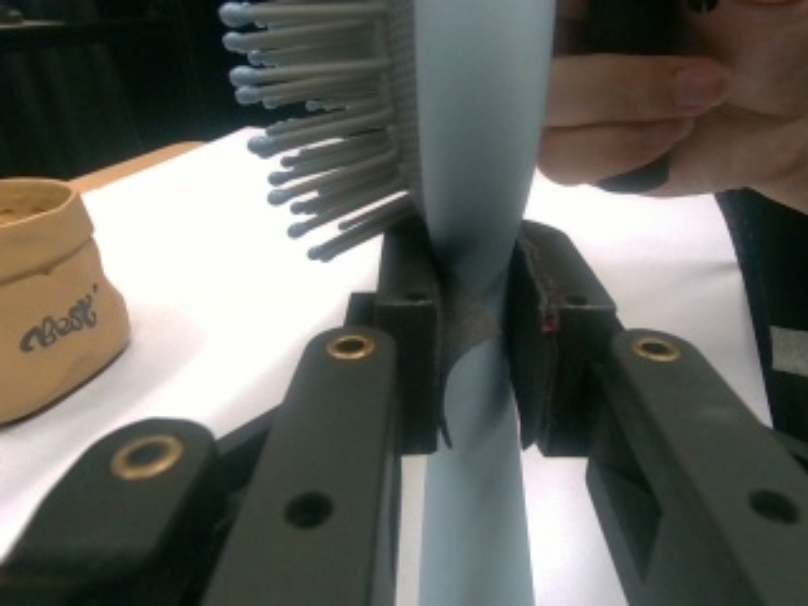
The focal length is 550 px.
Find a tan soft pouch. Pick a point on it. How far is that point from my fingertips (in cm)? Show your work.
Where the fingertips would meet: at (467, 280), depth: about 10.8 cm
Tan soft pouch: at (16, 306), depth: about 20.6 cm
Ahead = object depth - fingertip depth = 20.6 - 10.8 = 9.8 cm
Right of the fingertips: about -16.7 cm
Down from the fingertips: about 0.6 cm
Straight-line distance = sqrt(ahead^2 + right^2 + down^2) = sqrt(9.8^2 + (-16.7)^2 + 0.6^2) = 19.4 cm
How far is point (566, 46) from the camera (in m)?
0.166
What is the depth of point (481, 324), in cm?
9.5
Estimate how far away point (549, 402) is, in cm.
8.5
